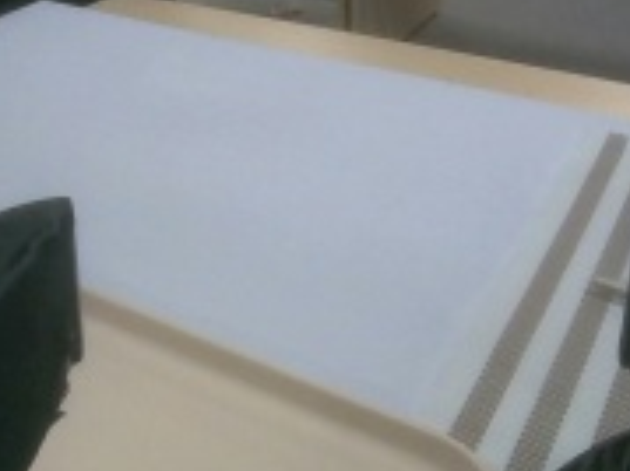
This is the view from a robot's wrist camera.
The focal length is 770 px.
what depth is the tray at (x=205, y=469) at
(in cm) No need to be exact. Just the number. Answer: 27
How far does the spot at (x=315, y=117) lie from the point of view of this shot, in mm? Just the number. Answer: 482
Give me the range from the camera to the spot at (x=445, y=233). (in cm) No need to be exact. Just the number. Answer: 38
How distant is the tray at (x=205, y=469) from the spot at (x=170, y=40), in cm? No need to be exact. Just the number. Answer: 40
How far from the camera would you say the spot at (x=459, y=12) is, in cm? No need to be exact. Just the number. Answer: 242
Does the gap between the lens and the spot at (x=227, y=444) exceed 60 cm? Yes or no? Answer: No.
